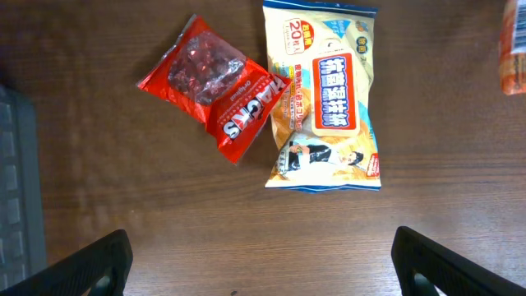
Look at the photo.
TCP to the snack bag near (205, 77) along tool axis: 9.2 inches
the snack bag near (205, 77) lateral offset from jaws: left: 2.5 inches
